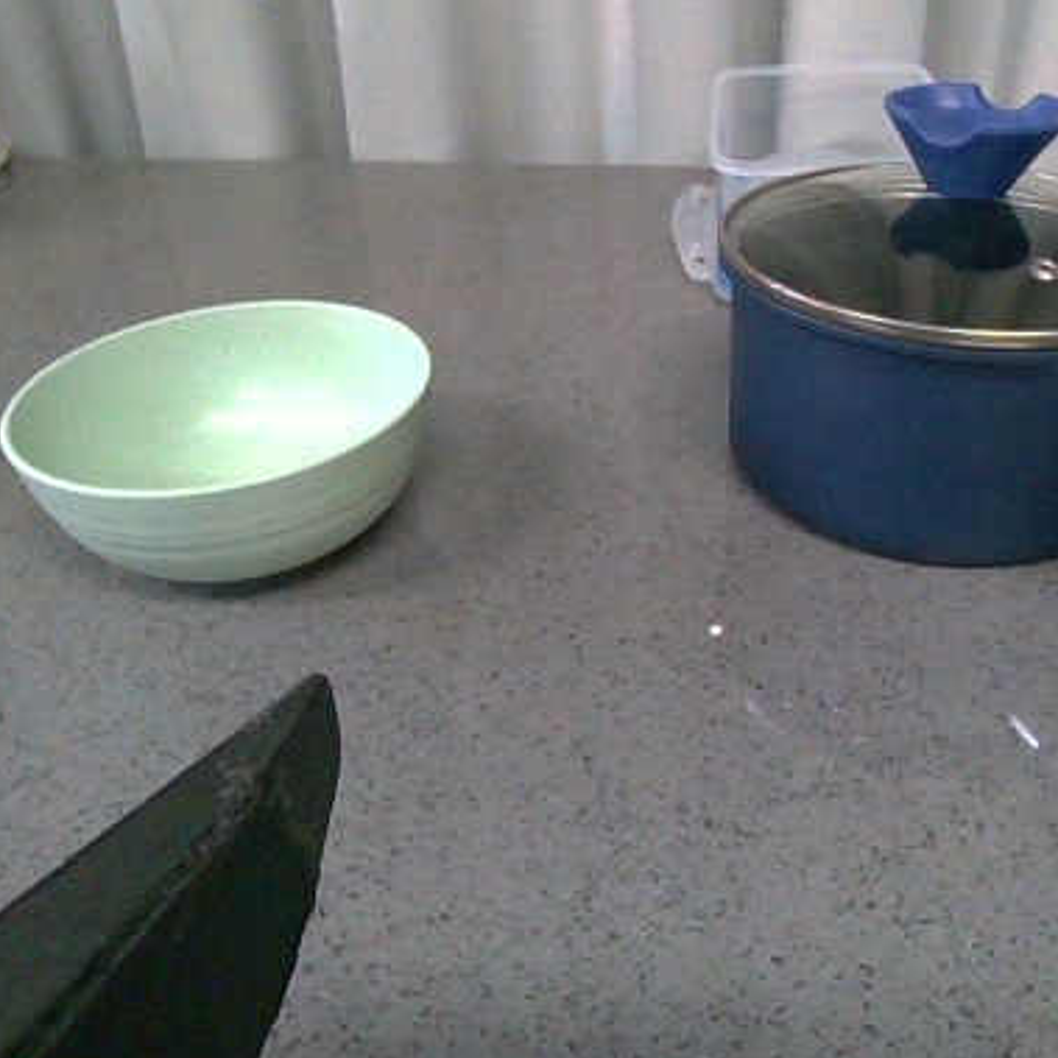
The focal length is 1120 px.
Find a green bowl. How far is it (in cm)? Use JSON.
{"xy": [213, 439], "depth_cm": 42.5}
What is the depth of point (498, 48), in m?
0.771
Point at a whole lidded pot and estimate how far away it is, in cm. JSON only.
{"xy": [958, 378], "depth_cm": 33.7}
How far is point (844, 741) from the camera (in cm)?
31.0
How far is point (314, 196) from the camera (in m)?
0.731
